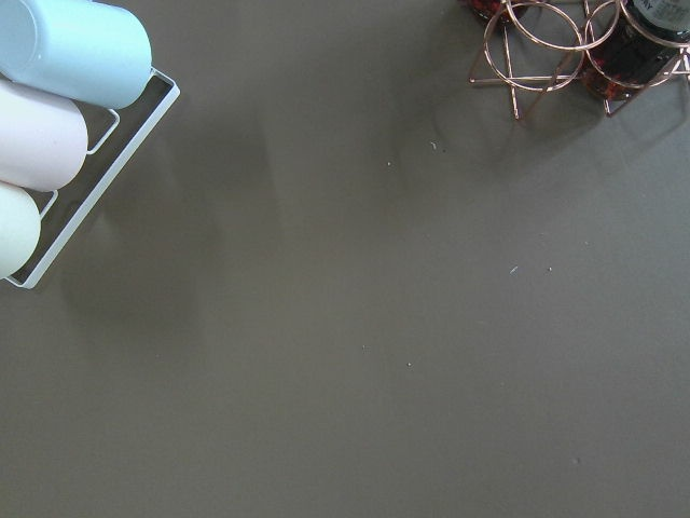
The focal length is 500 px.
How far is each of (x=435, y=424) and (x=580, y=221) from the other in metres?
0.226

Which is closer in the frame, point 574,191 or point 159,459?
point 159,459

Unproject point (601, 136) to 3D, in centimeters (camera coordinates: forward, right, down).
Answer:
(47.6, 24.3, -11.9)

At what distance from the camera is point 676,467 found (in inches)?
16.61

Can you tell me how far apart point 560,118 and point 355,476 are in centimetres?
37.6

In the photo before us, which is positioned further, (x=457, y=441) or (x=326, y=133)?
(x=326, y=133)

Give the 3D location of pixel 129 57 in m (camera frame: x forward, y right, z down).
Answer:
(0.359, -0.155, -0.147)

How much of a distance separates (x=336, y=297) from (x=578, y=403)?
22.6 cm

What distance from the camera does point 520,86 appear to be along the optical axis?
45.7 cm

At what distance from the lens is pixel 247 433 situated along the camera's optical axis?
0.420 meters

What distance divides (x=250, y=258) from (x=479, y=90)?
0.885 feet

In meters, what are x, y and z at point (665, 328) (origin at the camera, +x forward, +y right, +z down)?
(0.443, 0.284, 0.059)

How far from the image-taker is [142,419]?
420 millimetres

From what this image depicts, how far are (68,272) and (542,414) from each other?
430 mm

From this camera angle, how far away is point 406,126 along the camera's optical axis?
0.473 m

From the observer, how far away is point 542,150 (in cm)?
47.2

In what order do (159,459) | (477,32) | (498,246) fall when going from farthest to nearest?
(477,32), (498,246), (159,459)

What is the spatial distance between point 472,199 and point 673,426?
26.0 centimetres

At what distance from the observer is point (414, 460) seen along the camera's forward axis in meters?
0.419

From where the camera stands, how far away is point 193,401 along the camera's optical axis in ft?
1.389

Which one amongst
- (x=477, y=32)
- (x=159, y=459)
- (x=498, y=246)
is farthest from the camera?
(x=477, y=32)

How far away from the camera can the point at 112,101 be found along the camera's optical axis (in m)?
0.376
